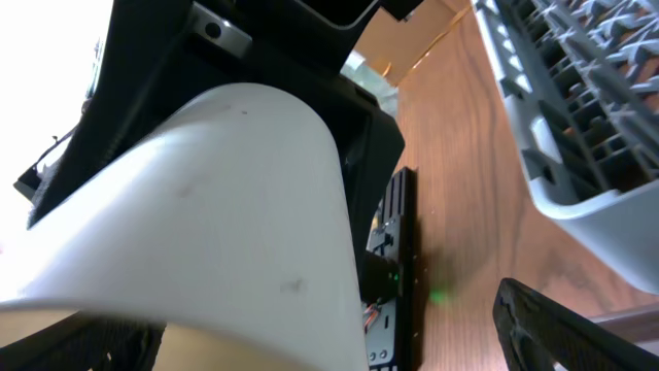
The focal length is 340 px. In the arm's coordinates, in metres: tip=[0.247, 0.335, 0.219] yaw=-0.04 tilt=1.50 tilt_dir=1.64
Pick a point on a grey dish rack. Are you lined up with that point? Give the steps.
Grey dish rack: at (591, 123)
Spot straight below the gripper: below the image
Offset right in the image ≈ 0.101 m
Offset up in the image ≈ 0.227 m
Image right, in the arm's axes = (cos(yaw), sin(yaw)) = (cos(-0.04), sin(-0.04)) = (0.999, -0.040)
Image up, in the arm's axes = (-sin(yaw), cos(yaw)) = (0.040, 0.999)
Move = offset right · image right + offset up · image up = 0.101 · (0.999, -0.040) + 0.227 · (0.040, 0.999) = (0.110, 0.223) m
Target = tip + move = (0.247, 0.335) + (0.110, 0.223) = (0.357, 0.558) m
Distance to move = √(0.110² + 0.223²) = 0.249 m
Lined up (within 0.02 m)? 0.249 ≥ 0.02, so no
